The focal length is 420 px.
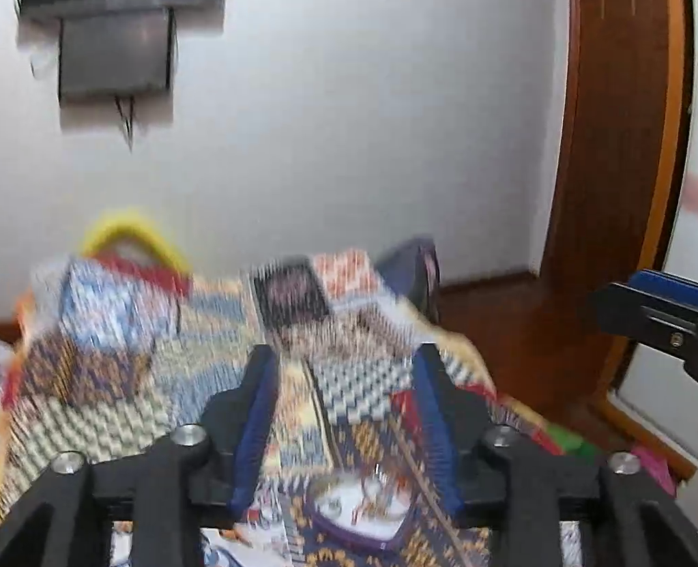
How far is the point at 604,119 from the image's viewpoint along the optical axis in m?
1.630

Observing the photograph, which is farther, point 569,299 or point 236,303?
point 569,299

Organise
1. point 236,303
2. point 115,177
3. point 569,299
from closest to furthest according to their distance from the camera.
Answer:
point 236,303
point 115,177
point 569,299

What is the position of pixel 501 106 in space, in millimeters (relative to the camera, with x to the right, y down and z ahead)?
(733, -838, 1787)

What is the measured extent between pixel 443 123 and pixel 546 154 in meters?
0.732

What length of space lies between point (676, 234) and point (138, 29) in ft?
5.773

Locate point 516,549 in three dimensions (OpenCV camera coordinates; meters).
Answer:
(0.024, 0.039, 0.048)

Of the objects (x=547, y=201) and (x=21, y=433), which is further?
(x=547, y=201)

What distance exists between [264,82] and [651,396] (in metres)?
1.686

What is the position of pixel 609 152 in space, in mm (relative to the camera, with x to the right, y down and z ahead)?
(1239, -596, 1639)

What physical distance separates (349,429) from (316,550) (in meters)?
0.163

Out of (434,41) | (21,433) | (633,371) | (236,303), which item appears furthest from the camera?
(434,41)

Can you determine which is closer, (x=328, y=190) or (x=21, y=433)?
(x=21, y=433)

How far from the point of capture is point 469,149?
180.9 centimetres

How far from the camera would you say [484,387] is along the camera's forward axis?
55.9cm

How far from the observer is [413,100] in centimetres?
160.0

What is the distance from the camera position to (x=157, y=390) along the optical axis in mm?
511

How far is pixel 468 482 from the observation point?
0.066m

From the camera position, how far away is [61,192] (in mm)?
1191

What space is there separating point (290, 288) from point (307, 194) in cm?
78.3

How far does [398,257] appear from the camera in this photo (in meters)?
1.691

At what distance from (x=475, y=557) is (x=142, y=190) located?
143.4 centimetres

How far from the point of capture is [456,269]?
6.820ft
